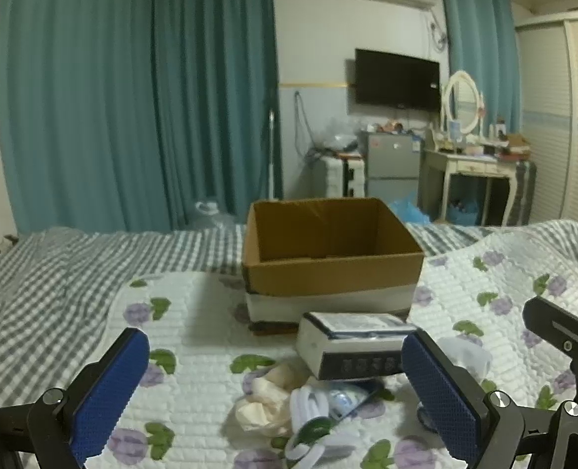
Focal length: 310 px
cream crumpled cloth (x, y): (268,401)
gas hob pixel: not in frame
